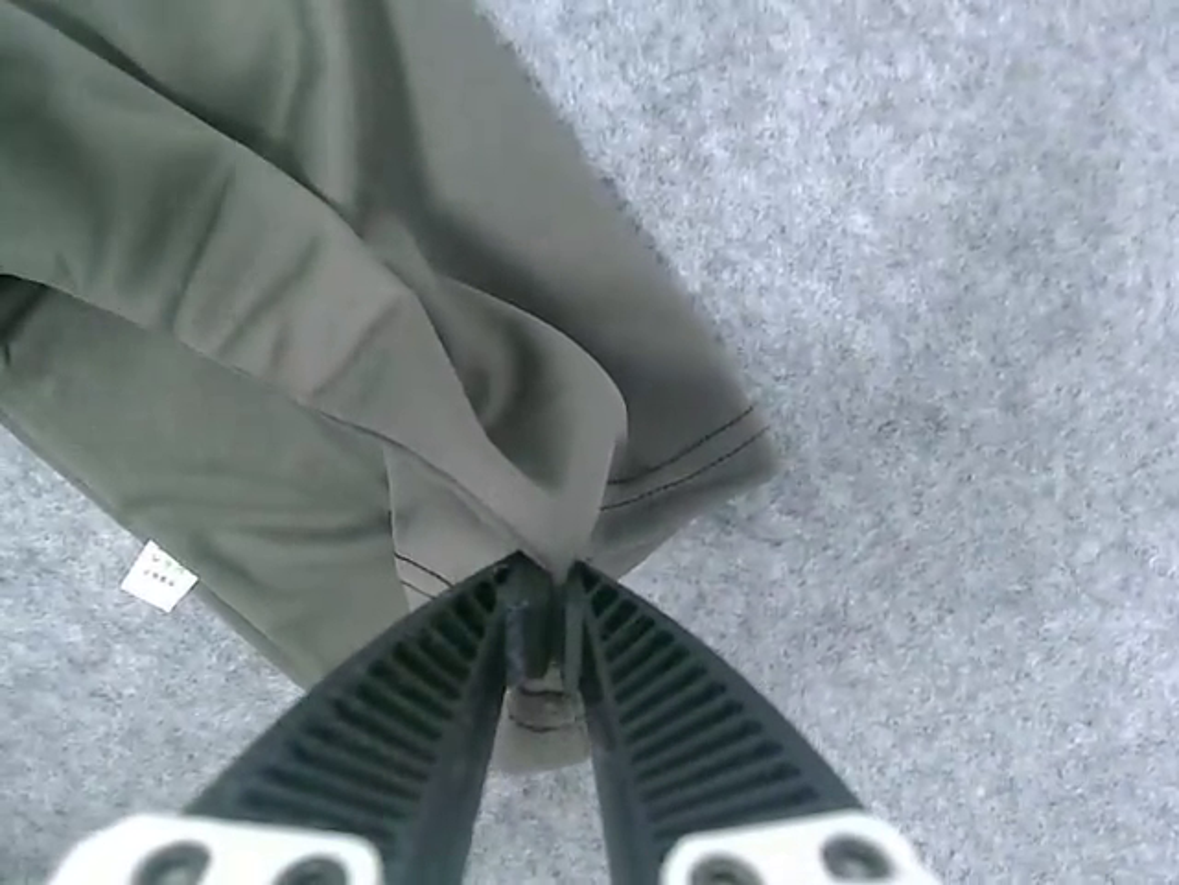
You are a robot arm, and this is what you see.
Tell me how far into the scene the olive shirt seen at <240, 332> sits, measured from the camera. I need it in millimeters.
Answer:
Approx. 191 mm.
Tell me how far into the scene the label seen at <157, 574> sits, measured from the camera. I need it in millimeters.
Answer:
Approx. 226 mm.
Before I do anything, I need to know how wide the label seen at <157, 574> is. I need it in millimeters.
Answer:
Approx. 16 mm.
Straight-line distance, the olive shirt seen at <240, 332> to the label seen at <157, 574>? I need it in millimeters.
Answer:
Approx. 80 mm.
